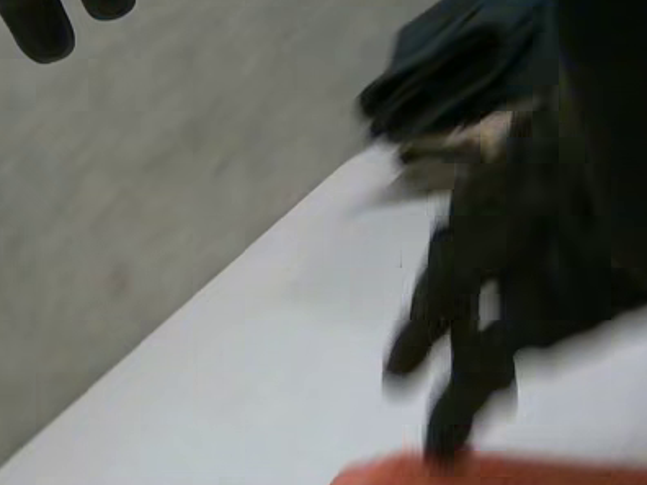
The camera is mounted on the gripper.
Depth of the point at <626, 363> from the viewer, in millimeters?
~348 millimeters
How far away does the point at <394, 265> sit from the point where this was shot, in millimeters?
~575 millimeters
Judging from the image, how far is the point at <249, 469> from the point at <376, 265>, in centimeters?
~23.6 centimeters
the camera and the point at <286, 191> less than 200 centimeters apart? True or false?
true
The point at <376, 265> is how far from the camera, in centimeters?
~59.5 centimeters
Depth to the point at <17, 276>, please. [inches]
~25.3 inches
